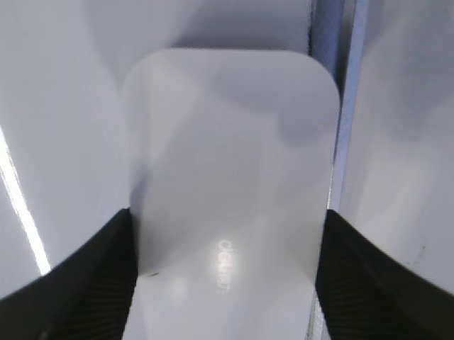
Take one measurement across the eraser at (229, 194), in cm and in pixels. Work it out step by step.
Real size ~ 6.0 cm
Edge pixels: (130, 194), (327, 194)
Apparent size = 327 - 130 = 197 px
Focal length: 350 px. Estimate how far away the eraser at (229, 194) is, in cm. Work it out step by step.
Depth = focal length * real size / apparent size = 350 * 6.0 / 197 = 10.7 cm
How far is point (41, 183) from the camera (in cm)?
14.1
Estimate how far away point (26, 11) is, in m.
0.111
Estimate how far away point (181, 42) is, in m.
0.117
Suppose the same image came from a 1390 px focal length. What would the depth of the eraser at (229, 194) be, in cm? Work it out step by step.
Depth = focal length * real size / apparent size = 1390 * 6.0 / 197 = 42.3 cm
